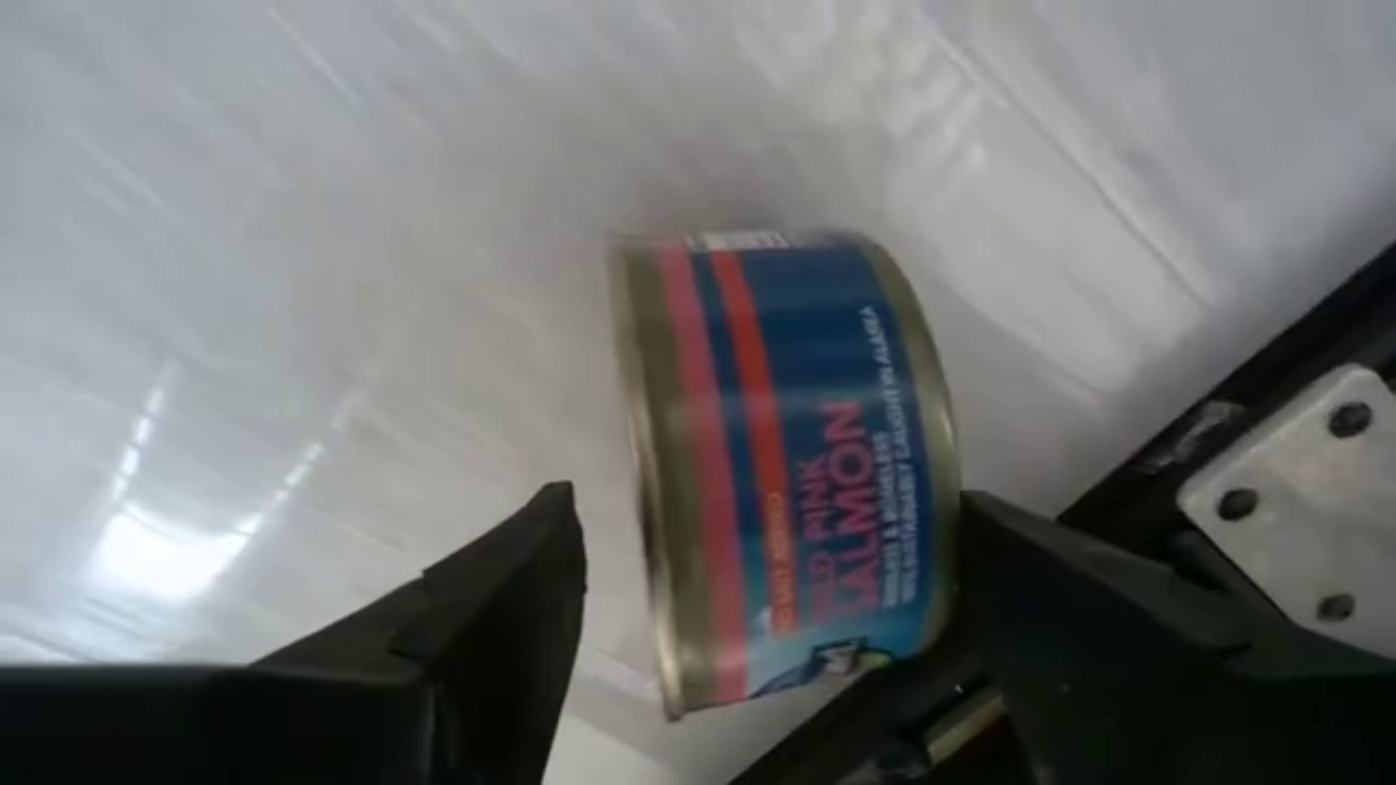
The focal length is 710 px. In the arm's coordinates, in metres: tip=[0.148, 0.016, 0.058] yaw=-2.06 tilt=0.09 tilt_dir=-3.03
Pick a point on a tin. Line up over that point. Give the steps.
Tin: pixel (792, 432)
Going straight down, the gripper lands at: (769, 516)
Gap right in the picture ≈ 0.001 m
Gap up in the picture ≈ 0.020 m
Picture right, in the arm's axes = (cos(yaw), sin(yaw)) = (cos(-2.06), sin(-2.06)) = (-0.470, -0.883)
Picture up, in the arm's axes = (-sin(yaw), cos(yaw)) = (0.883, -0.470)
Move = gap right * picture right + gap up * picture up = 0.001 * (-0.470, -0.883) + 0.020 * (0.883, -0.470) = (0.017, -0.010) m
New position = tip + move = (0.148, 0.016) + (0.017, -0.010) = (0.165, 0.006) m
Distance to move = sqrt(0.017^2 + (-0.010)^2) = 0.01972 m
Lined up already (within 0.02 m)? 0.01972 < 0.02, so yes
